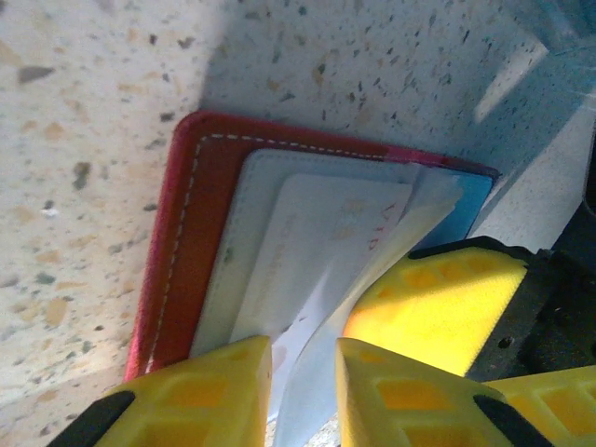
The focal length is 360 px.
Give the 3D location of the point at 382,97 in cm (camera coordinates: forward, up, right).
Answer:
(9.0, 3.1, 2.1)

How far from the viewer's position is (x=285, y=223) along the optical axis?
3.12 inches

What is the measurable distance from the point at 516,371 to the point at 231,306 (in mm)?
127

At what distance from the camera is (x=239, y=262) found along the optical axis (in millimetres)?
75

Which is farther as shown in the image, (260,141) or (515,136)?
(515,136)

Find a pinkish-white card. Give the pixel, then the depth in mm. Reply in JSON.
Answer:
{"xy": [326, 242], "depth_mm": 93}

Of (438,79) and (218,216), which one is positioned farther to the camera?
(438,79)

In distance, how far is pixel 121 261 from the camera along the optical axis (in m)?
0.06

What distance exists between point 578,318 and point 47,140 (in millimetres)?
156

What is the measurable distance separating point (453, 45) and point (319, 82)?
0.05m

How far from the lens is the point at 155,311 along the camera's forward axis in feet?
0.22

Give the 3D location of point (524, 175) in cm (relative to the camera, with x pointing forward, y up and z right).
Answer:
(22.4, 3.0, 14.1)

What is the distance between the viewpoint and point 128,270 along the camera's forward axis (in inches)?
2.59

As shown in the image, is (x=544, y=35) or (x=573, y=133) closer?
(x=544, y=35)

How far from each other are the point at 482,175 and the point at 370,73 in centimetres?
9.5

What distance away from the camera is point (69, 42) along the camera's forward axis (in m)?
0.04

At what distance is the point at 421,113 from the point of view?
4.18 inches

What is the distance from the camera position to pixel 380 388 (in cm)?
6.9
